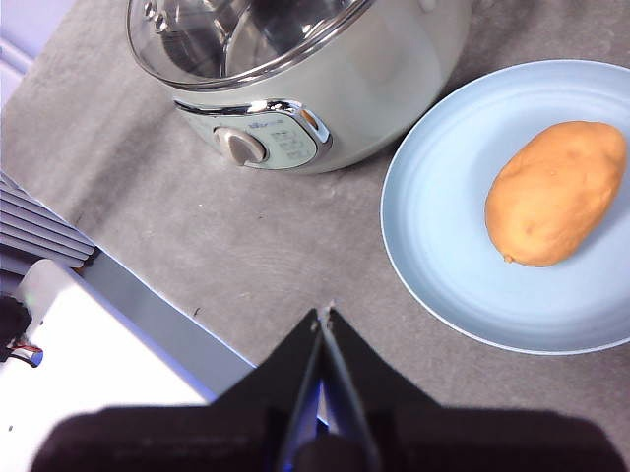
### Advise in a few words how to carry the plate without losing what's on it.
Keep it level and move slowly.

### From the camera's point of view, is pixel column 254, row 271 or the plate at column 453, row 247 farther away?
pixel column 254, row 271

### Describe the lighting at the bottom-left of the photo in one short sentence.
The white surface there is so bright that it looks washed out.

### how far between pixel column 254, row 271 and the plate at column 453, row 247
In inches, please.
6.7

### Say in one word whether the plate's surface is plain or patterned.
Plain

